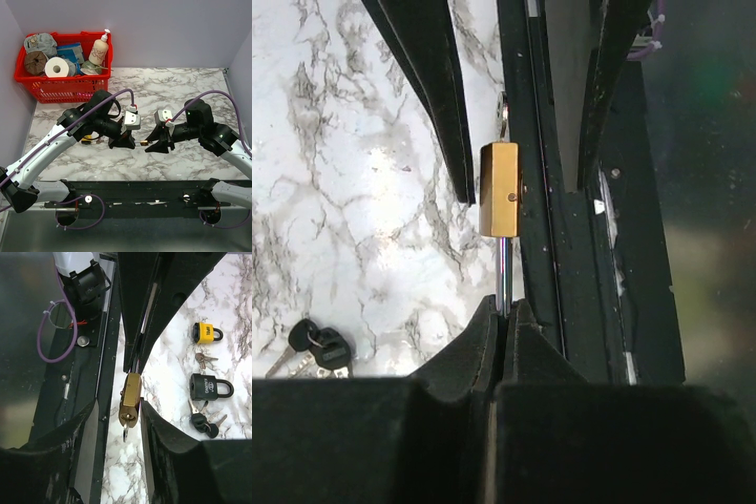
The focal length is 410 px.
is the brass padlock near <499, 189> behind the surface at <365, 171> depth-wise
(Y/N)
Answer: N.
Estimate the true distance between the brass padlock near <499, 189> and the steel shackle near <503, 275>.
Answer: ~2.6 cm.
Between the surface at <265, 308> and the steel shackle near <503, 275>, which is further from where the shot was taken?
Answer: The surface at <265, 308>.
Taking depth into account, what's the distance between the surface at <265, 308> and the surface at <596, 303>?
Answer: ~31.8 cm.
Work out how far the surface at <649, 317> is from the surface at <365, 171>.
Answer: ~32.6 cm.
